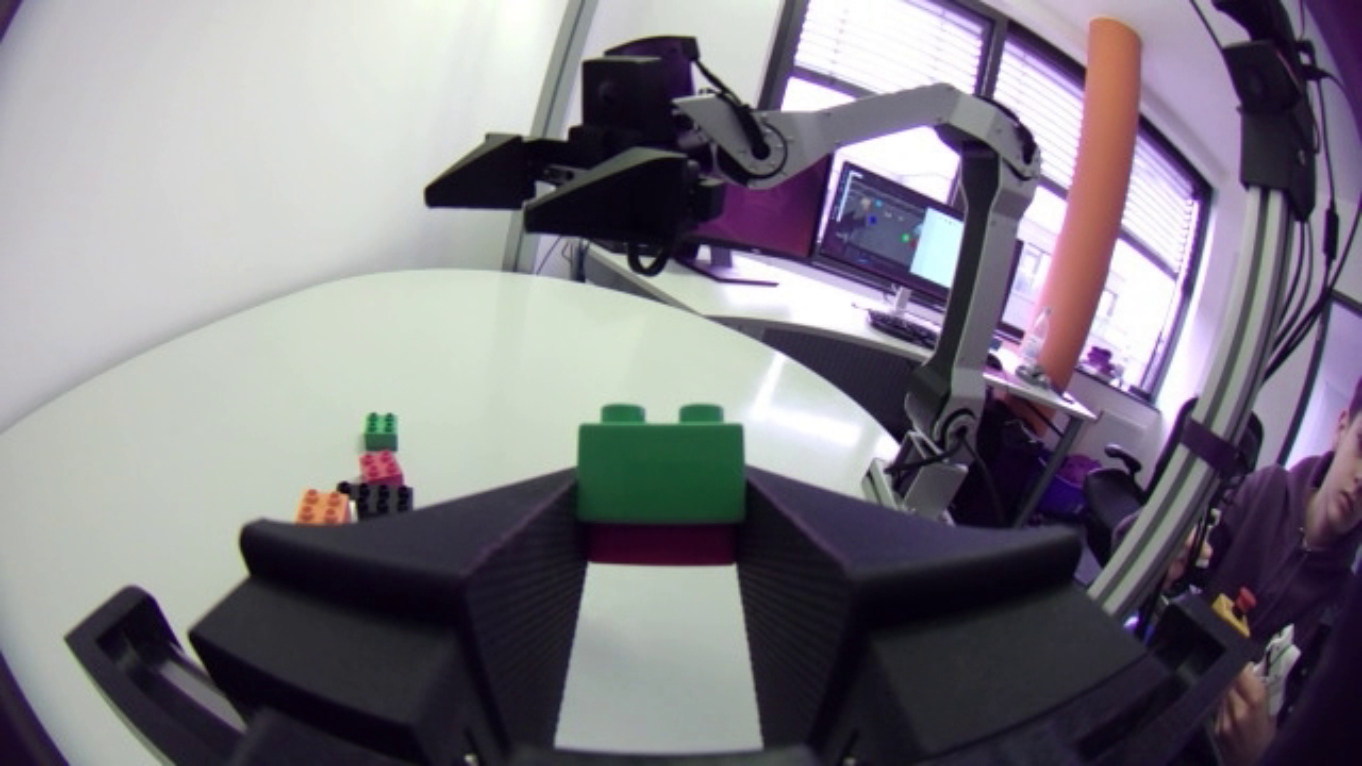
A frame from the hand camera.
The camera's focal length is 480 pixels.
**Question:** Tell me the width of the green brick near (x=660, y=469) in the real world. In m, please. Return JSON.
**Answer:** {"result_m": 0.019}

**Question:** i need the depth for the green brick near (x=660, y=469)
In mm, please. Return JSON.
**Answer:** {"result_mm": 91}

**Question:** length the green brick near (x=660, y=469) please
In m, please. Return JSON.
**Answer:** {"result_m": 0.033}

